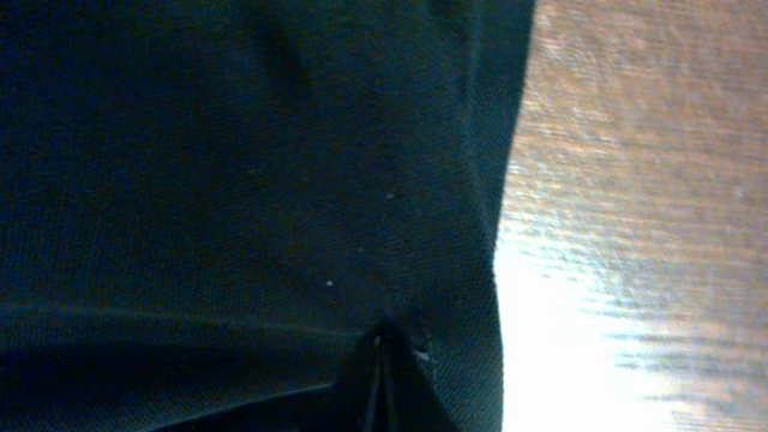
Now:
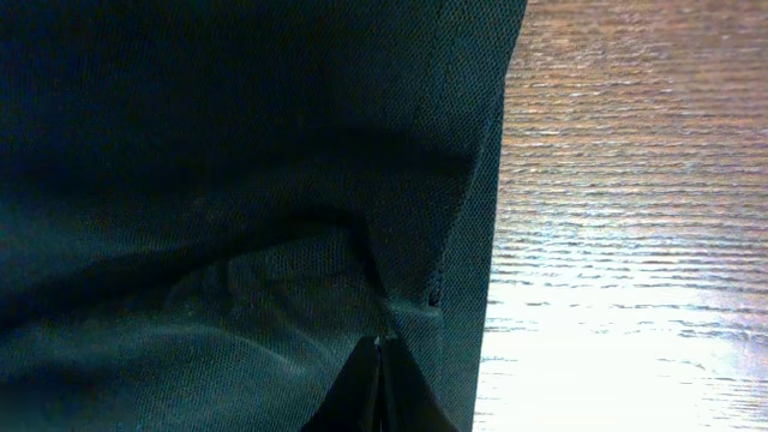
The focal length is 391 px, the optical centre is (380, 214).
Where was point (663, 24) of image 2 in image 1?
[736, 38]
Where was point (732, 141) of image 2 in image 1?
out of view
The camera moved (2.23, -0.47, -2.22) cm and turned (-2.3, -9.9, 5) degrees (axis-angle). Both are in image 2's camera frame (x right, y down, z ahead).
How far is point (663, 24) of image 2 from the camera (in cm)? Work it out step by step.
In image 1: (736, 38)
Lens distortion: small
Without the rotation = (736, 38) rotated by (2.3, 9.9, -5) degrees = (873, -61)
Shift in x = 873 − 663 = 210 px
Pixels from centre = 873 − 380 = 493 px
Depth = (focal length × move right − pixels from centre × move ahead) / shift = (391 × 2.23 − 493 × (-2.22)) / 210 = (871.93 − (-1094.46)) / 210 = 1966.39 / 210 = 9.4 cm
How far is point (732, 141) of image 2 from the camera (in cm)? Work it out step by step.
In image 1: out of view, so can't triangulate
Estimated depth ≈ 9.9 cm
